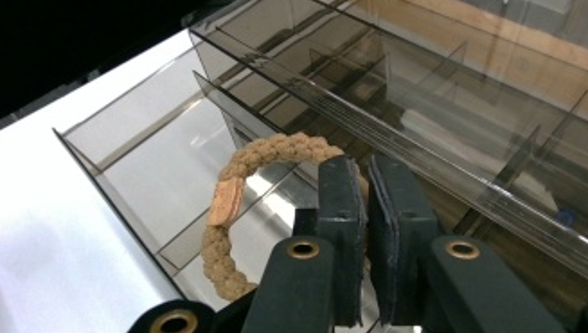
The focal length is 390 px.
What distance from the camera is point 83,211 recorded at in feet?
0.897

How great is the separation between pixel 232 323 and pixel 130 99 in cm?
15.2

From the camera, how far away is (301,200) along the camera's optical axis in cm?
25.0

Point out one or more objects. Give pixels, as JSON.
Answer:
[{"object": "tan braided bracelet", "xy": [225, 216]}]

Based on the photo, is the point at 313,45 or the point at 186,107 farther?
the point at 313,45

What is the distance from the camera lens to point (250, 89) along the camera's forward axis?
197 mm

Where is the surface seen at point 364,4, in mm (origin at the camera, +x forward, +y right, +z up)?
(241, 44, 102)

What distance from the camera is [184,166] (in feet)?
0.934

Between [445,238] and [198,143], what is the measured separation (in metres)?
0.247

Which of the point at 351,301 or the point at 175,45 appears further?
the point at 175,45

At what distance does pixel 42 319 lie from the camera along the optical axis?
23.0cm

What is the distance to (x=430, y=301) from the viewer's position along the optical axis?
0.237 feet

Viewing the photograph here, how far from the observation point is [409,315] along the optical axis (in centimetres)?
7.9

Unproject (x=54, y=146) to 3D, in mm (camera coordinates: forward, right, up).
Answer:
(317, -184, 15)

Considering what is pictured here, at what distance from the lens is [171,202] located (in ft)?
0.876

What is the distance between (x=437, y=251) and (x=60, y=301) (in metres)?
0.238

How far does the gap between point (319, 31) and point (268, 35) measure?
1.36 inches

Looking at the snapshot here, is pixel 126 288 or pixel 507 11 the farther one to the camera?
pixel 126 288
